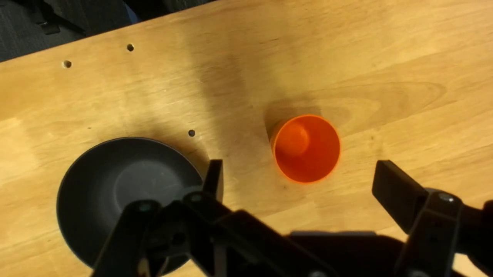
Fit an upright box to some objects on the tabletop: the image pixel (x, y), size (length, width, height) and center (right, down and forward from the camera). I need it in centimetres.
1. orange plastic cup: [306, 148], [7.4, 7.4, 6.3], [7.3, 1.1, 36.2] cm

